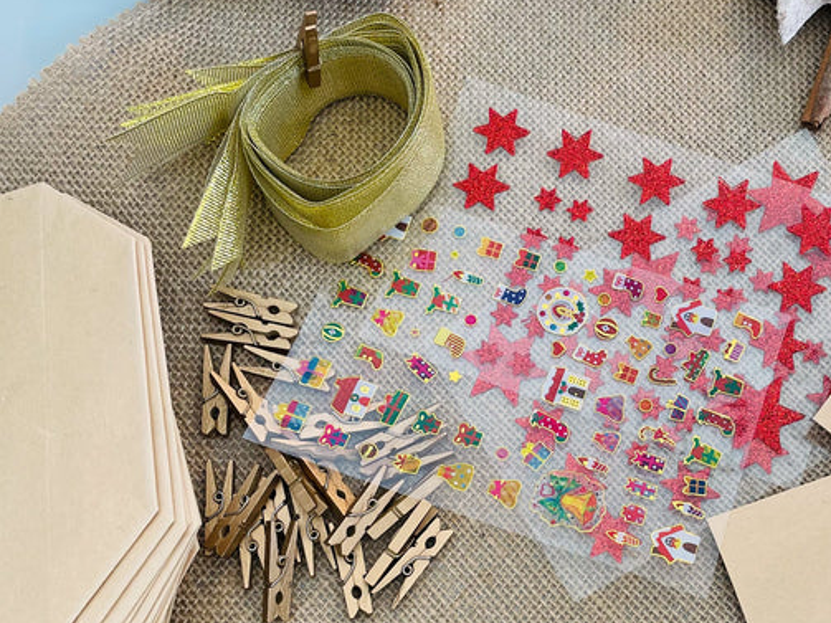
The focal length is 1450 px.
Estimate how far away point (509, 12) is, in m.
0.494
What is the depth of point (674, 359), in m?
0.468
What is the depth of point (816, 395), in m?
0.464
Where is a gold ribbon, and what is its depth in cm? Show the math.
Position in the image: (281, 128)
Endpoints: (149, 164), (440, 114)
Size in pixels = √((440 - 149)² + (164 - 114)²) = 295 px
Real size ≈ 9.4 cm
Depth = focal length × real size / size in pixels = 1450 × 9.4 / 295 = 46.2 cm
